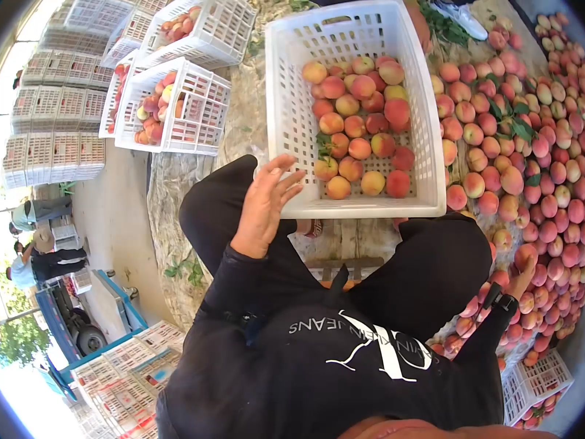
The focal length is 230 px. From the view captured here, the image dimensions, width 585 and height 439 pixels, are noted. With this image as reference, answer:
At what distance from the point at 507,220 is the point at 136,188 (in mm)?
1848

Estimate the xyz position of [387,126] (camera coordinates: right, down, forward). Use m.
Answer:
(0.274, -0.270, 0.570)

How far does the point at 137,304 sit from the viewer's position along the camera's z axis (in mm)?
1421

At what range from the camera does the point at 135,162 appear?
3.871 feet

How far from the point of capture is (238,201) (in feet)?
1.223

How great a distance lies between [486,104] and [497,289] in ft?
1.826

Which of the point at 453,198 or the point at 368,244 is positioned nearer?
the point at 453,198

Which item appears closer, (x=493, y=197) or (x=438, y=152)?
(x=438, y=152)

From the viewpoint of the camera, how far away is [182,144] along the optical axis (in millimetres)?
700

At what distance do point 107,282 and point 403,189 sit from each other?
2.003 metres

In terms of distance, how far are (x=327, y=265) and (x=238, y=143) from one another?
1.882ft

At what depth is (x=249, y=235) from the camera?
1.069 ft

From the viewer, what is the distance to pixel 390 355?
0.710ft

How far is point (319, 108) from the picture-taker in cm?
62.9

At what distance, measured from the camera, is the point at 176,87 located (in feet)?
1.865

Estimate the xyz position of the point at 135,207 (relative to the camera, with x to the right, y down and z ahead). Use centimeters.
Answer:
(-104.1, -7.6, 121.6)

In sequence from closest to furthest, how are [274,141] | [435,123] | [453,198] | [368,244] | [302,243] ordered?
[435,123], [274,141], [453,198], [368,244], [302,243]

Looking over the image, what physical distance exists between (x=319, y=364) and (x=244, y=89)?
935 millimetres

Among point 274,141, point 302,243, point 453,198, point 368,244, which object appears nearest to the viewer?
point 274,141

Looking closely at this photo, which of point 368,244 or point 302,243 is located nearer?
point 368,244

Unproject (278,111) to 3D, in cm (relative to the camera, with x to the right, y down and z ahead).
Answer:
(-3.1, -23.8, 45.5)

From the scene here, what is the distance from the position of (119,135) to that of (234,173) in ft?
2.824

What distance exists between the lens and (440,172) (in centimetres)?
33.0
